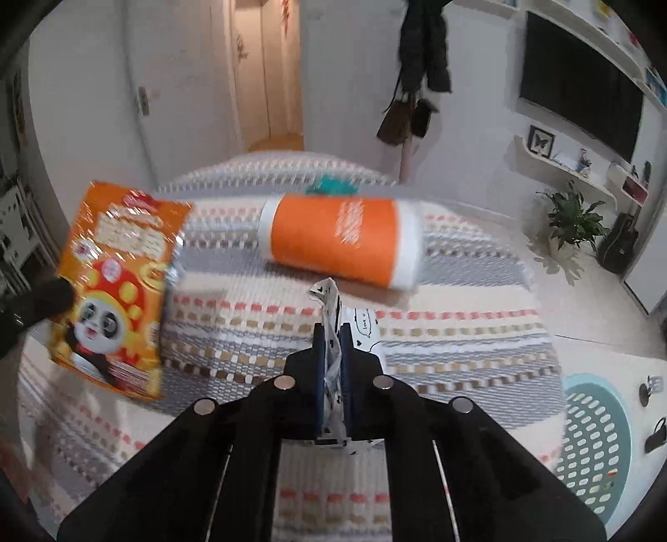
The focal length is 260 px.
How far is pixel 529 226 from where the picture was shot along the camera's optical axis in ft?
4.747

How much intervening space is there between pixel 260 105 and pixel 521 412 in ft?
10.989

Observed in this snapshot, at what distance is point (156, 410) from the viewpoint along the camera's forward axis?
0.121 meters

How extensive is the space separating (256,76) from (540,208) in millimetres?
3097

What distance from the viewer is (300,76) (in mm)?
1305

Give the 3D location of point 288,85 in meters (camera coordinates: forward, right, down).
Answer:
(2.501, -0.536, -2.257)

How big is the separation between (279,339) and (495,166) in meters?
1.718

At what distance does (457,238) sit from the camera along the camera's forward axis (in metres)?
0.237

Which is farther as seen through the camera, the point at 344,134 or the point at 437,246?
the point at 344,134

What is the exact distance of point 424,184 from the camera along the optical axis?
1585 millimetres

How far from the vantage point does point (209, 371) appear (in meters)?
0.145

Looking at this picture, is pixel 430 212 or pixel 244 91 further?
pixel 244 91

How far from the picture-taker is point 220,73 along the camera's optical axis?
1468mm

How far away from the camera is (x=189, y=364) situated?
14.7 cm

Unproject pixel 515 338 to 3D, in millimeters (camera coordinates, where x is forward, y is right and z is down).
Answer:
(159, 143, 53)

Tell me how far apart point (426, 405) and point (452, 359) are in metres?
0.104

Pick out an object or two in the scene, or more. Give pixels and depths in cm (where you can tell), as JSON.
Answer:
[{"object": "potted plant", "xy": [571, 221]}, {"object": "bed", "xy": [459, 334], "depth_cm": 16.7}, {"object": "teal perforated basket", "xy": [596, 446]}]

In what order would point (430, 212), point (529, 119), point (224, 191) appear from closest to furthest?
point (430, 212) < point (224, 191) < point (529, 119)
